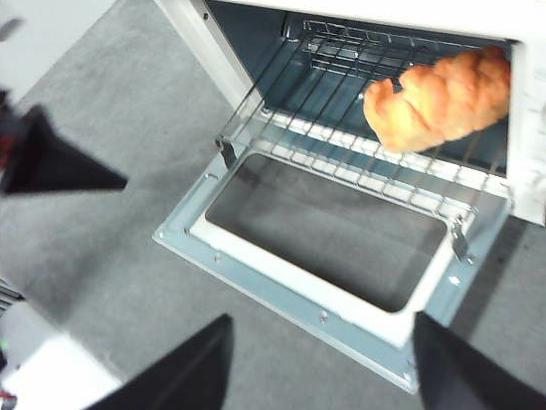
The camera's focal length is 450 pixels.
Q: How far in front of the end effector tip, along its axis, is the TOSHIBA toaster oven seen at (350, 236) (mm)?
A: About 286 millimetres
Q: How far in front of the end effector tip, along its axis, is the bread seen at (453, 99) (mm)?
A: About 220 millimetres
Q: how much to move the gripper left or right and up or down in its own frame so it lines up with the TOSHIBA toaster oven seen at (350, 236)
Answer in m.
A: Right: 0.029 metres and down: 0.096 metres
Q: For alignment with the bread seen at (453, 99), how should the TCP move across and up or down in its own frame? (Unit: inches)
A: Right: 3.6 inches and up: 1.5 inches
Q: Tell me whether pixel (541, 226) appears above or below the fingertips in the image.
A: Above
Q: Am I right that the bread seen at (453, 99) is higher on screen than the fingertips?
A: Yes
